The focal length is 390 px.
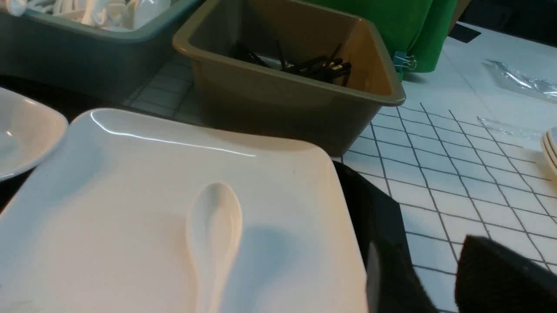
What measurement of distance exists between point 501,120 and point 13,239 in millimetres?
657

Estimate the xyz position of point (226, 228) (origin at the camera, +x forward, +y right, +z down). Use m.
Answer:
(0.303, -0.046, 0.050)

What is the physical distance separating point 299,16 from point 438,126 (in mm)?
262

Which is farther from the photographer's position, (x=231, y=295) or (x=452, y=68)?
(x=452, y=68)

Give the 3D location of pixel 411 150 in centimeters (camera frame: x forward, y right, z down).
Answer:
(48.8, 15.4, -1.7)

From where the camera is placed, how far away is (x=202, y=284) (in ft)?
0.847

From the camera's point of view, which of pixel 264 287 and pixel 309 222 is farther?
pixel 309 222

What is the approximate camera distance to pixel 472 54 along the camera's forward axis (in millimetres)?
937

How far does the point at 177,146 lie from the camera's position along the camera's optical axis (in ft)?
1.200

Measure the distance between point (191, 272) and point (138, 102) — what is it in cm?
23.9

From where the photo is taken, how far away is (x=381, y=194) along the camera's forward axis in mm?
347

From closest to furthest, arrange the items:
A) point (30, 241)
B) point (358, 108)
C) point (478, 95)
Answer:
point (30, 241) → point (358, 108) → point (478, 95)

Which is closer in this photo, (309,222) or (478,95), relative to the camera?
(309,222)

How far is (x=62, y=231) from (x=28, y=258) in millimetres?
27

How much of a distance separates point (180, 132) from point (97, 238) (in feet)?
0.439

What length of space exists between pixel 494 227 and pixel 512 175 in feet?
0.430

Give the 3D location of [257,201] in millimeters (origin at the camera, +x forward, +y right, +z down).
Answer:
(334, -24, 32)

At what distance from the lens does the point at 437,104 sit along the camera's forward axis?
62.8 cm

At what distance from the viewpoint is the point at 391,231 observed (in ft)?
1.014

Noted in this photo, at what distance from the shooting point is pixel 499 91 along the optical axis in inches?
29.67

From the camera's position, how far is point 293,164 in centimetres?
38.3

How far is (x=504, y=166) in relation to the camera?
1.669 feet

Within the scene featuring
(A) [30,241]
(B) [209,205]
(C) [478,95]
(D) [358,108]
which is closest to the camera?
(A) [30,241]
